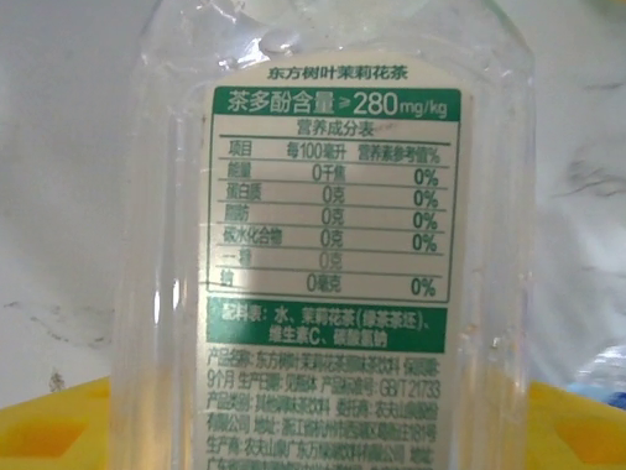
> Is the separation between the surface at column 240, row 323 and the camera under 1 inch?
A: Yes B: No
B
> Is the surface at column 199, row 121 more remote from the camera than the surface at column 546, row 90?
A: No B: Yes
A
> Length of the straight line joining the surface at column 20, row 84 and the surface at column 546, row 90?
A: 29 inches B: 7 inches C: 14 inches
B
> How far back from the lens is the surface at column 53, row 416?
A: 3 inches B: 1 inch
A
